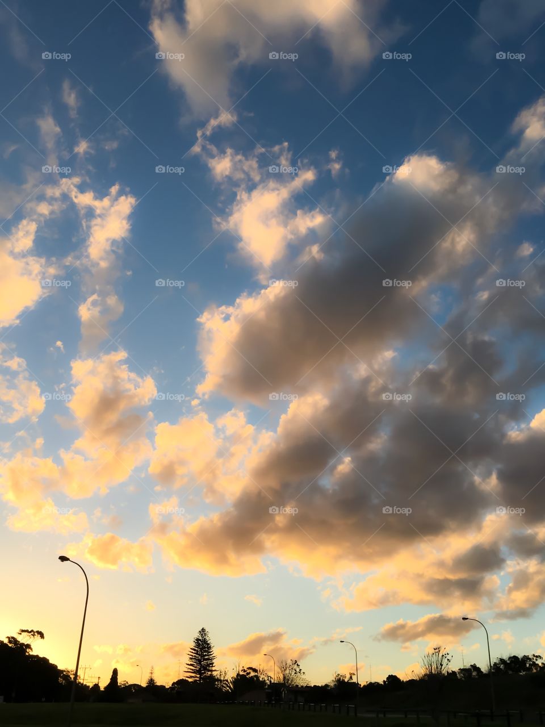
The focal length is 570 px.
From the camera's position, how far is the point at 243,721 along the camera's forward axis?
167ft

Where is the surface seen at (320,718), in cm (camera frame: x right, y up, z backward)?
(421, -3113, -5038)

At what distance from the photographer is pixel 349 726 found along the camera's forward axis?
150 ft

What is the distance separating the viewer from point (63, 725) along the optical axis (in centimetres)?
4788

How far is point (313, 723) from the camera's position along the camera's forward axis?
46906mm

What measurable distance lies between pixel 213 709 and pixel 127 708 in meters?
9.44

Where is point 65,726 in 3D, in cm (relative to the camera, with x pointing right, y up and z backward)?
(-1690, -2957, -4672)

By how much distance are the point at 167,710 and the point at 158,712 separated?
1914mm

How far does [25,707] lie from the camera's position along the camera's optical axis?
5738 cm

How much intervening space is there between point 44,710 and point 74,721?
23.0 feet

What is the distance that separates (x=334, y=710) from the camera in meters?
64.4

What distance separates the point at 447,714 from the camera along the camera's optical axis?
4306cm

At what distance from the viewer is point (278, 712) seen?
56.9 meters

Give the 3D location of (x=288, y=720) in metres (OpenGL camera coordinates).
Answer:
(1.36, -31.02, -49.88)

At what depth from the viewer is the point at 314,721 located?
4803cm

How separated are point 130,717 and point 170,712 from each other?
193 inches
